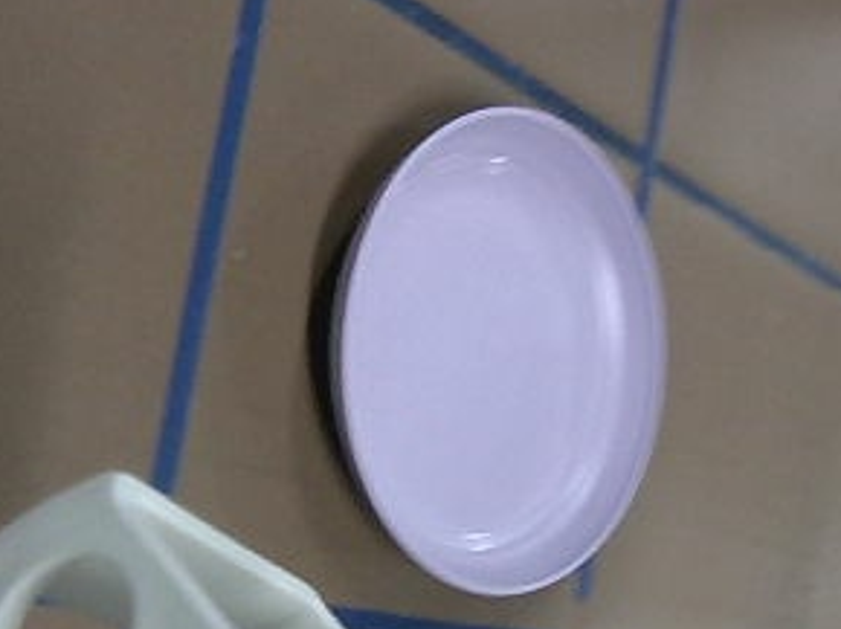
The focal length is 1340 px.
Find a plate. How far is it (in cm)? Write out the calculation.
Pixel: (500, 308)
Opposite edges: (500, 108), (500, 592)
Apparent size = 592 − 108 = 484 px
Real size ≈ 19.5 cm
Depth = focal length × real size / apparent size = 1340 × 19.5 / 484 = 54.0 cm
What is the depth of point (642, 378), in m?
0.62
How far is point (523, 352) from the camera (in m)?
0.58
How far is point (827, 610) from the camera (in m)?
0.83
